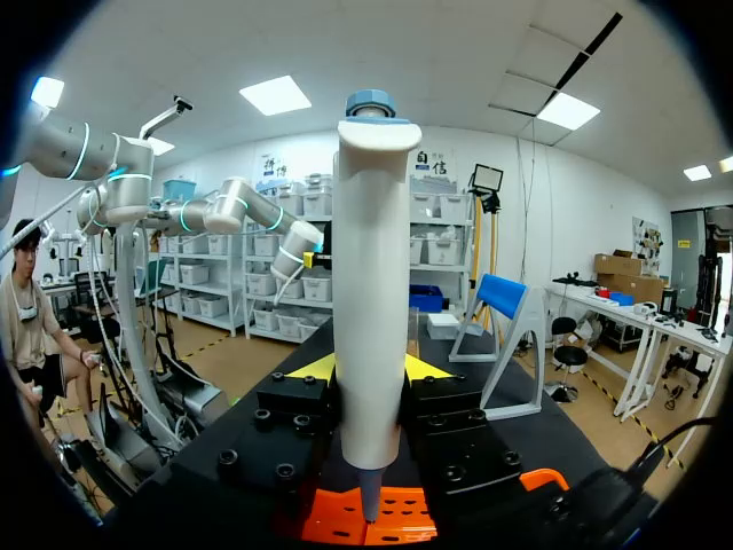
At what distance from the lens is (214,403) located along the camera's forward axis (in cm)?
88.7

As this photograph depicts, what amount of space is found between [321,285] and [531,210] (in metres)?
2.604

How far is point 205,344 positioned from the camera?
2.120 metres

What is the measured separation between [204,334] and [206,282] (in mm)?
850

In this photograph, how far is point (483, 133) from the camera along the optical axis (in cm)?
244.9

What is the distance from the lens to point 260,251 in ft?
8.007

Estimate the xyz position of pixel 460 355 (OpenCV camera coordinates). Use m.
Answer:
(0.271, 0.267, 0.662)

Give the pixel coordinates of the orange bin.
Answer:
[418, 531]

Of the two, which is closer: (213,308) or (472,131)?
(472,131)

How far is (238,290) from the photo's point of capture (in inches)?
106.93

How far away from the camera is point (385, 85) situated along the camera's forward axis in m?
1.815

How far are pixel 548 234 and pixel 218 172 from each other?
4.753m

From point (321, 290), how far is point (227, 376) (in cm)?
121.5

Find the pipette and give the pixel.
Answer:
(369, 298)

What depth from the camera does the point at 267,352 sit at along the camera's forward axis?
7.226 ft

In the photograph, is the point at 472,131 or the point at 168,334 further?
the point at 472,131

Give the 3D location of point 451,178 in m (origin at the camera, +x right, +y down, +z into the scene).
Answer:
(0.927, -1.030, 2.554)

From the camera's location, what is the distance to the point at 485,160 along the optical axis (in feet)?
8.133

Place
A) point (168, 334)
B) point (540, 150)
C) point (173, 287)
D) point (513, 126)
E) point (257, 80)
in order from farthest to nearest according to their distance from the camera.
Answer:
point (173, 287) > point (540, 150) > point (513, 126) > point (257, 80) > point (168, 334)
